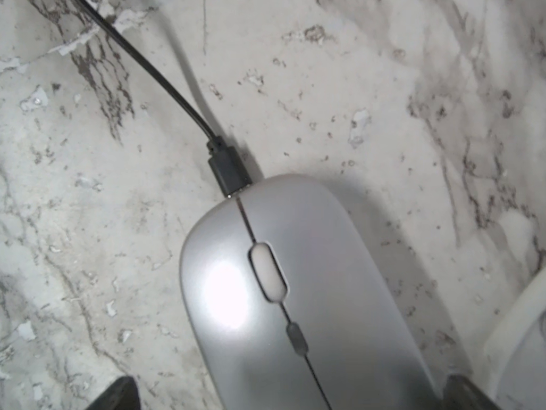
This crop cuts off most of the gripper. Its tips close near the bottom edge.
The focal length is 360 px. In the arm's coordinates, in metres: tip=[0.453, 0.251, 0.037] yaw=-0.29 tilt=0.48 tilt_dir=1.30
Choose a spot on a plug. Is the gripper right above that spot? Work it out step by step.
Plug: at (231, 170)
Going straight down, the gripper lands at: (282, 400)
Gap right in the picture ≈ -0.017 m
Gap up in the picture ≈ 0.058 m
Picture right, in the arm's axes = (cos(yaw), sin(yaw)) = (cos(-0.29), sin(-0.29)) = (0.958, -0.286)
Picture up, in the arm's axes = (-sin(yaw), cos(yaw)) = (0.286, 0.958)
Move = gap right · picture right + gap up · picture up = -0.017 · (0.958, -0.286) + 0.058 · (0.286, 0.958) = (0.000, 0.060) m
Goal = tip + move = (0.453, 0.251) + (0.000, 0.060) = (0.453, 0.311) m
Distance to move = √(0.000² + 0.060²) = 0.060 m
Lined up (within 0.02 m)? 0.060 ≥ 0.02, so no
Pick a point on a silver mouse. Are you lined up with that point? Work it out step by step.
Silver mouse: at (309, 321)
Going straight down, the gripper lands at: (282, 400)
Gap right in the picture ≈ 0.006 m
Gap up in the picture ≈ 0.021 m
Picture right, in the arm's axes = (cos(yaw), sin(yaw)) = (cos(-0.29), sin(-0.29)) = (0.958, -0.286)
Picture up, in the arm's axes = (-sin(yaw), cos(yaw)) = (0.286, 0.958)
Move = gap right · picture right + gap up · picture up = 0.006 · (0.958, -0.286) + 0.021 · (0.286, 0.958) = (0.012, 0.018) m
Goal = tip + move = (0.453, 0.251) + (0.012, 0.018) = (0.465, 0.269) m
Distance to move = √(0.012² + 0.018²) = 0.022 m
Lined up (within 0.02 m)? 0.022 ≥ 0.02, so no
